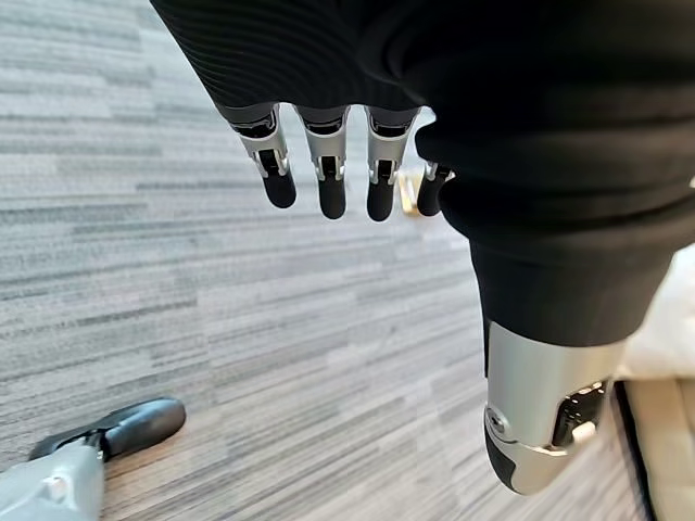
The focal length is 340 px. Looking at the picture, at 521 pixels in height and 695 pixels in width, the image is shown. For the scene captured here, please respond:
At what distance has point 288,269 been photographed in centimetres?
67.1

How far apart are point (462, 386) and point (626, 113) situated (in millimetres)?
934

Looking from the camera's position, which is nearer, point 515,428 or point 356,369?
point 515,428

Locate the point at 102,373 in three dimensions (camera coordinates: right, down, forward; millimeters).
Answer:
(-374, 142, 502)

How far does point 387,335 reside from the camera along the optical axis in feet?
2.558

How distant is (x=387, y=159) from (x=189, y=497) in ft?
2.016

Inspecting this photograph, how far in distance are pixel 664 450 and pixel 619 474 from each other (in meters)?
0.206

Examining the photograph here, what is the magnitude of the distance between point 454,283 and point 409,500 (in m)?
0.532

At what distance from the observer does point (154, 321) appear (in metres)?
0.545

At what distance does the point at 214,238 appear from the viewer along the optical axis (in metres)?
0.610

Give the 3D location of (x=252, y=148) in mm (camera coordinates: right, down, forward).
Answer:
(-43, -54, 142)

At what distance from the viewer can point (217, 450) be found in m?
0.560

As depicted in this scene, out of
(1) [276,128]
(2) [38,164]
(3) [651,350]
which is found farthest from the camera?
(3) [651,350]

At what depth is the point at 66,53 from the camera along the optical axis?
1.801ft

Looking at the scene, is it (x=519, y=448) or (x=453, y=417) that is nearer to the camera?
(x=519, y=448)

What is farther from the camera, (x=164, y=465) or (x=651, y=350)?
(x=651, y=350)

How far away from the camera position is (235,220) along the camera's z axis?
633 millimetres

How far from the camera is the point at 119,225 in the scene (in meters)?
0.545

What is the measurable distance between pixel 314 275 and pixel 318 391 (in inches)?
9.14

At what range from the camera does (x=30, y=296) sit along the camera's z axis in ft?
1.569

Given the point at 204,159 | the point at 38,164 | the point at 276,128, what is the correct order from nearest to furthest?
the point at 276,128
the point at 38,164
the point at 204,159

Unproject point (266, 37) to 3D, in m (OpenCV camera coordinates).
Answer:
(-0.016, -0.043, 0.061)

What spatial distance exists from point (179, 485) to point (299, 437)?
20.0cm
